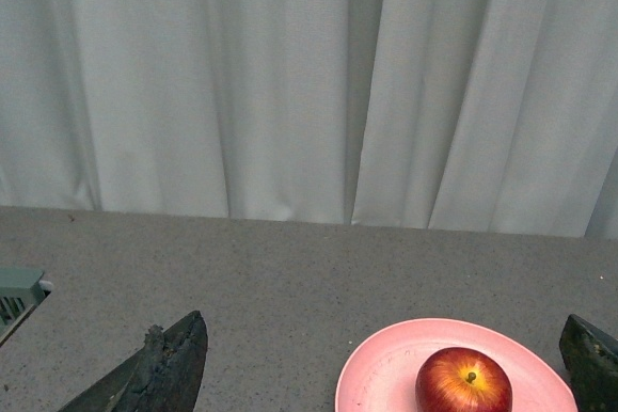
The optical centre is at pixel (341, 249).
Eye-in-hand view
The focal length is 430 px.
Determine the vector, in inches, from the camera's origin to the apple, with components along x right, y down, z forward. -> (3.9, 4.4, 13.3)
